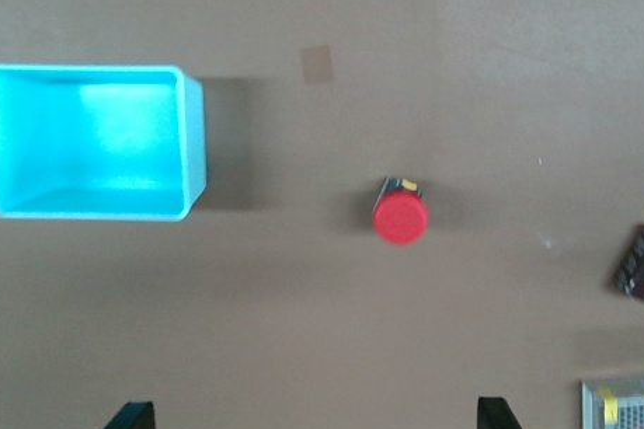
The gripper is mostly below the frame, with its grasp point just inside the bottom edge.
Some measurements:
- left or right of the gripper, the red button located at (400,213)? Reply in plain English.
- For the red button located at (400,213), it's right.
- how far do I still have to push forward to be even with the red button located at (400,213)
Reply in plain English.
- About 8.8 inches.
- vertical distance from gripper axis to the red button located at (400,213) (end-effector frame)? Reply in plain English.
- Offset is 1.5 inches up.
